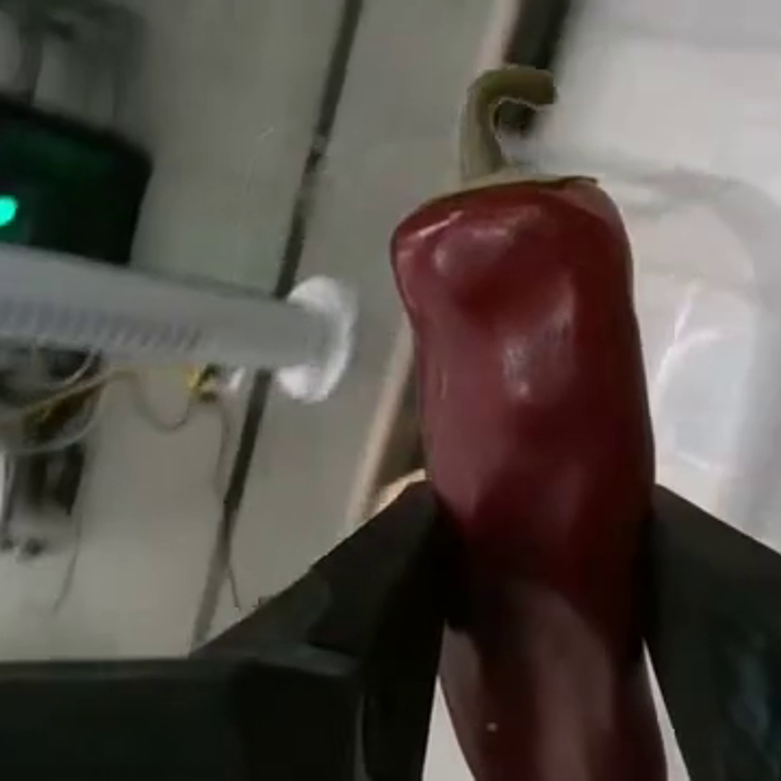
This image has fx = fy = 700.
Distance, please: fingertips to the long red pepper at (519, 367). 3.2 centimetres
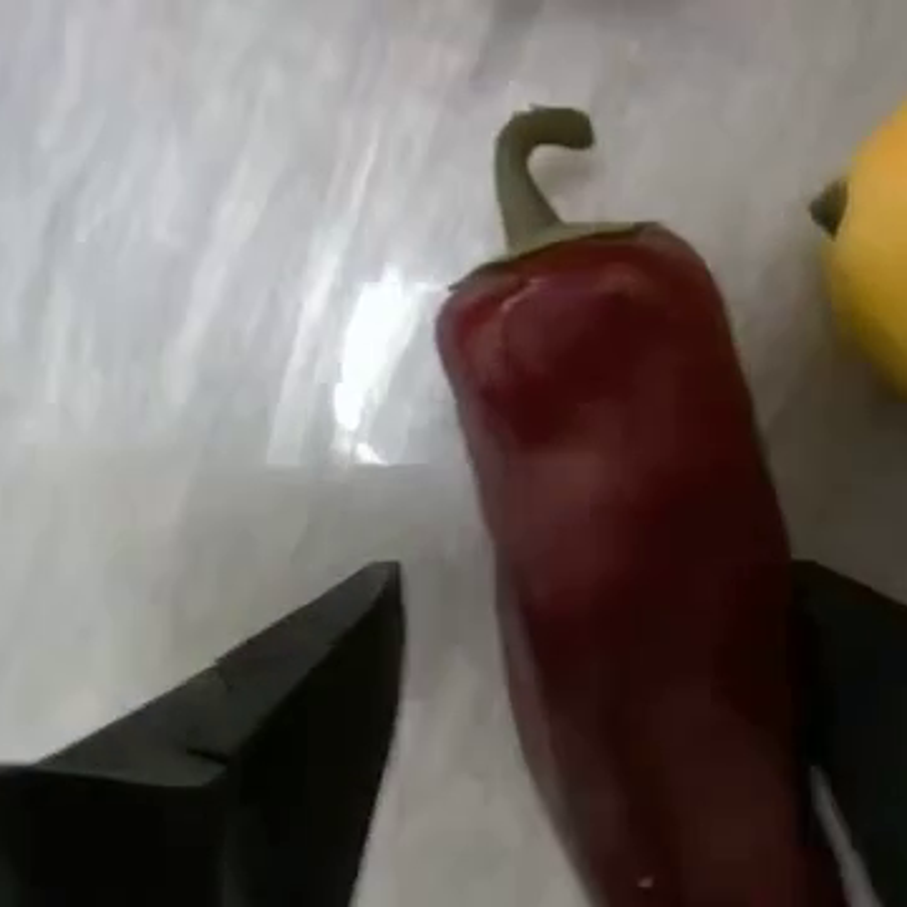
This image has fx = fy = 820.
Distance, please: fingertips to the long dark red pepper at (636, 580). 2.1 centimetres
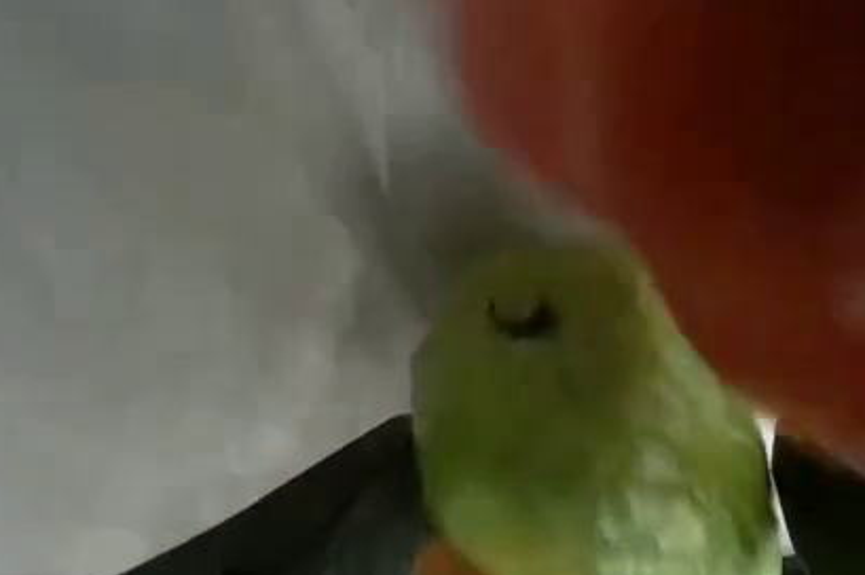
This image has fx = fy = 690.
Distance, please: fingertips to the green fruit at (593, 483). 2.2 centimetres
